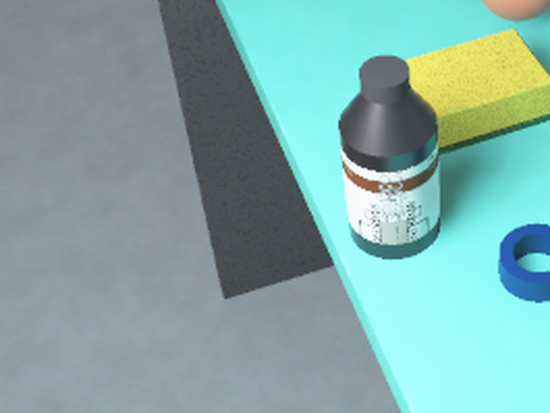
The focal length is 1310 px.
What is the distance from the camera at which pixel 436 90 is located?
896 millimetres

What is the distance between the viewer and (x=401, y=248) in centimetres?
83.8

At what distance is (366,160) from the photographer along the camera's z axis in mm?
786

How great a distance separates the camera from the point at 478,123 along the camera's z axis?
0.896 m

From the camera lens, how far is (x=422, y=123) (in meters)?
0.782

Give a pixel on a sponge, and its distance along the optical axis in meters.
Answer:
[482,90], 0.891 meters

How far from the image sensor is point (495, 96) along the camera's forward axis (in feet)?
2.906

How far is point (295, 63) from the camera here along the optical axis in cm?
99.1

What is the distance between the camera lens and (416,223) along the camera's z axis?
2.706 ft
